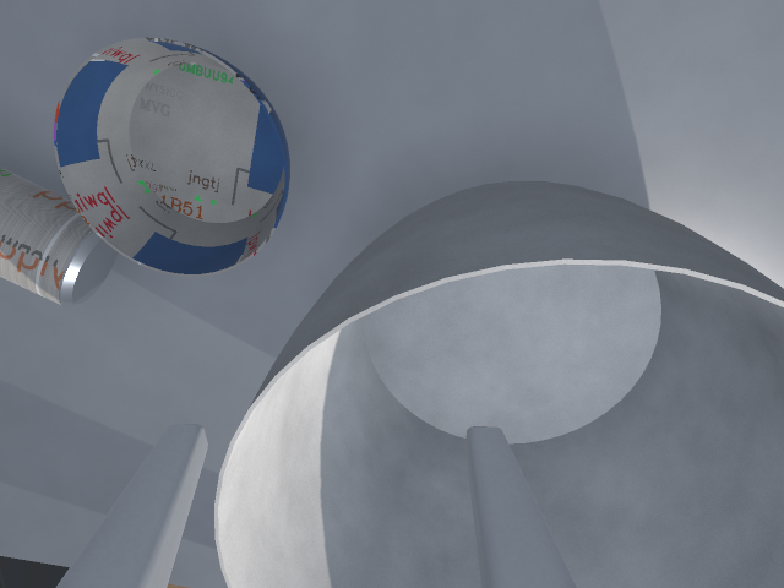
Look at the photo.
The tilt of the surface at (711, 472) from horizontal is 79 degrees.
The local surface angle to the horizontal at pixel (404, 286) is 90 degrees.
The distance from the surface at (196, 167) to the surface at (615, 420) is 0.283 m.
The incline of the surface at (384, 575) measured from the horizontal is 84 degrees.
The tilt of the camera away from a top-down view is 26 degrees.
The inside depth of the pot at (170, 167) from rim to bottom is 0.044 m.
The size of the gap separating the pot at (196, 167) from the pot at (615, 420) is 0.040 m.
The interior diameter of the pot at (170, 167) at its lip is 0.108 m.
